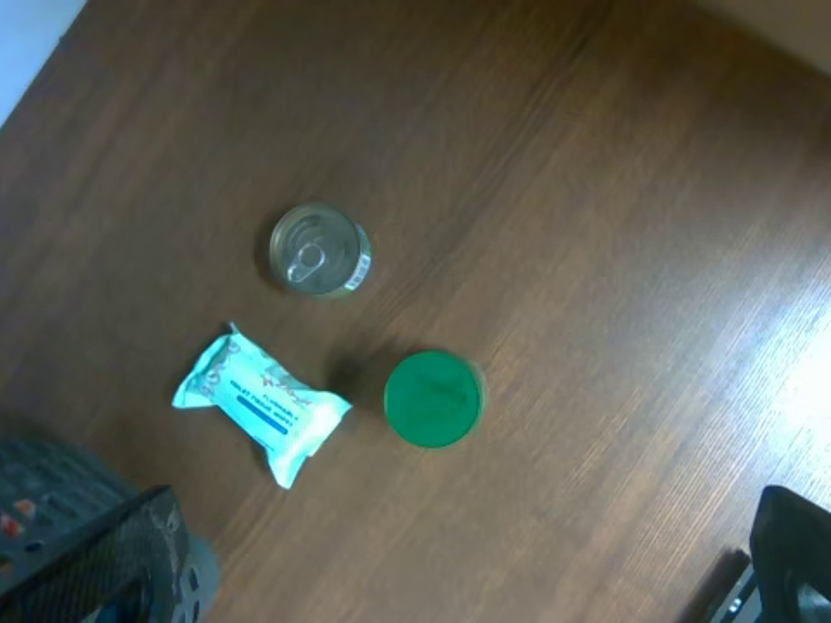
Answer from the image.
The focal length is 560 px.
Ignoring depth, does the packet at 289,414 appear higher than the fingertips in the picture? Yes
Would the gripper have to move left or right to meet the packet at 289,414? Left
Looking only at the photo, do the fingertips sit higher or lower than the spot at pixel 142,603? Higher
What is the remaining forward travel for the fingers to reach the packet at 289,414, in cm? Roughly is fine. Roughly 29 centimetres
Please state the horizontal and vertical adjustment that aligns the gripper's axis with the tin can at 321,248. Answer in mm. 122 millimetres left, 69 millimetres down
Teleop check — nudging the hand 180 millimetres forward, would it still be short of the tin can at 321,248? Yes
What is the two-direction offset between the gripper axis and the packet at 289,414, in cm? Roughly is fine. 14 centimetres left, 18 centimetres down
